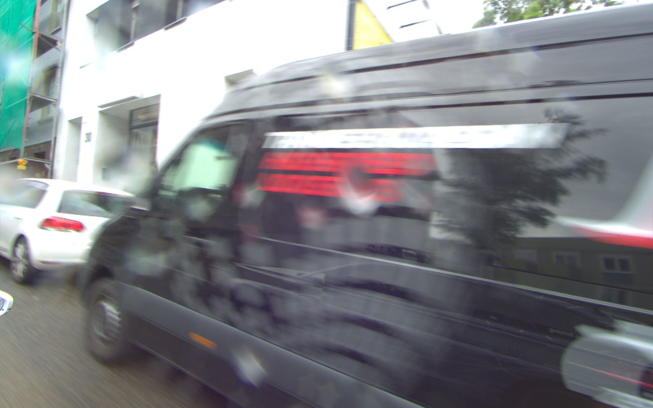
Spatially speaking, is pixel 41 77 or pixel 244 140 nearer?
pixel 244 140

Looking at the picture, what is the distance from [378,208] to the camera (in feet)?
5.48

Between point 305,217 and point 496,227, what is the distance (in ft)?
3.29

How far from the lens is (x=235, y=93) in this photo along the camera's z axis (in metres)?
2.41

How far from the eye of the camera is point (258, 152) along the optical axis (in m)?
2.27

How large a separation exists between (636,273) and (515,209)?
433mm

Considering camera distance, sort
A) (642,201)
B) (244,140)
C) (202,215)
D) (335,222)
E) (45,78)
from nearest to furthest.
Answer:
(642,201) → (335,222) → (244,140) → (202,215) → (45,78)

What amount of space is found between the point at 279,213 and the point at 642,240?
1605 mm

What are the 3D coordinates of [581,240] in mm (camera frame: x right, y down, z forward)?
(980, 104, 1296)

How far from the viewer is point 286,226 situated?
6.42 ft

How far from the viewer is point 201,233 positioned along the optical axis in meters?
2.37

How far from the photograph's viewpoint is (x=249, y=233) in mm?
2109

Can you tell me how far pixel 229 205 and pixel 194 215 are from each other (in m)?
0.29

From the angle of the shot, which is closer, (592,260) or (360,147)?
(592,260)

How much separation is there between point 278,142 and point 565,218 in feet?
5.17

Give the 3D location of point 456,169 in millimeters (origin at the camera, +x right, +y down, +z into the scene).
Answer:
(565, -182, 1470)

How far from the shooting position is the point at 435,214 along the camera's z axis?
1530mm

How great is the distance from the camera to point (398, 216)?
5.37 feet

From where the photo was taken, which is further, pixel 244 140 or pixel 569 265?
pixel 244 140

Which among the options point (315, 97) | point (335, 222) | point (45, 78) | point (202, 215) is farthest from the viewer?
point (45, 78)

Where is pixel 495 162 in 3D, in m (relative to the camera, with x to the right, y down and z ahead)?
(0.73, -0.21, 1.47)

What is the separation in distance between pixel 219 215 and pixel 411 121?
1.32 meters

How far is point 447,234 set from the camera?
60.5 inches
